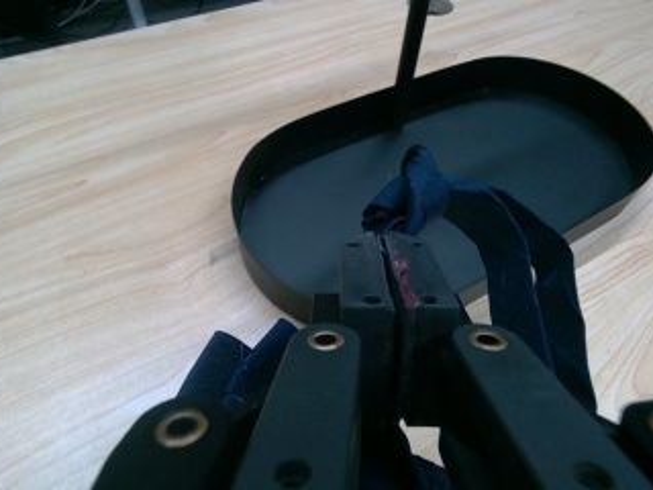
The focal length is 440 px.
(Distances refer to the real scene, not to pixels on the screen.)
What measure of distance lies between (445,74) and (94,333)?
289 millimetres

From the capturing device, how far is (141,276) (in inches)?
9.75

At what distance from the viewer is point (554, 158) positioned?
0.316 m

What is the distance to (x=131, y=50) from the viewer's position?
1.261 ft

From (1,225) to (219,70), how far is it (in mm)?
200

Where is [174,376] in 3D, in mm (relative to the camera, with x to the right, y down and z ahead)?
(-73, 64, 215)

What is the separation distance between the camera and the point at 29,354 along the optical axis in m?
0.219

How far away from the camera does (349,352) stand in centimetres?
6.8

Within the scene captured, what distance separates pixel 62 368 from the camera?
21.5cm

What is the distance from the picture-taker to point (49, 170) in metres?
0.294

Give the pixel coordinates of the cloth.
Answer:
[507,233]

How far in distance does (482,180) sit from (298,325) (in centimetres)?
16.3

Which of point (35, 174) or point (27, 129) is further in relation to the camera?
point (27, 129)

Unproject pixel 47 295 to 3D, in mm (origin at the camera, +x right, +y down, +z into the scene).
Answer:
(-149, 27, 239)

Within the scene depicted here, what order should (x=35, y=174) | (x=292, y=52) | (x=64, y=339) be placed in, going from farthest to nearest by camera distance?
(x=292, y=52) → (x=35, y=174) → (x=64, y=339)

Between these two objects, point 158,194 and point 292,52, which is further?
point 292,52

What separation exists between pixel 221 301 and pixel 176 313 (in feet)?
0.078

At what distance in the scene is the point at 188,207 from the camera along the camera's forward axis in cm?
28.0
